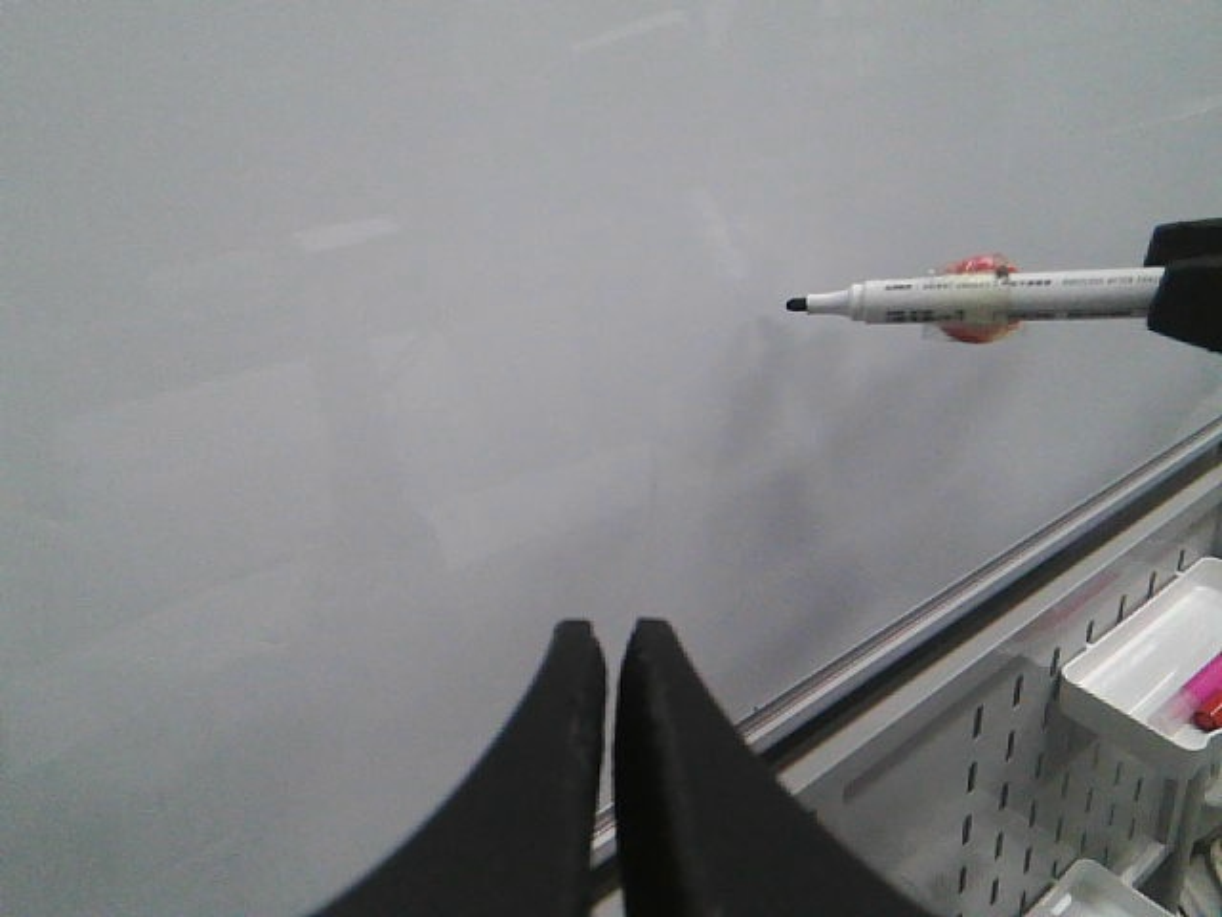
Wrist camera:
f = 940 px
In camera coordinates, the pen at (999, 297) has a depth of 0.292 m.
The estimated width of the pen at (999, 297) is 0.015 m.
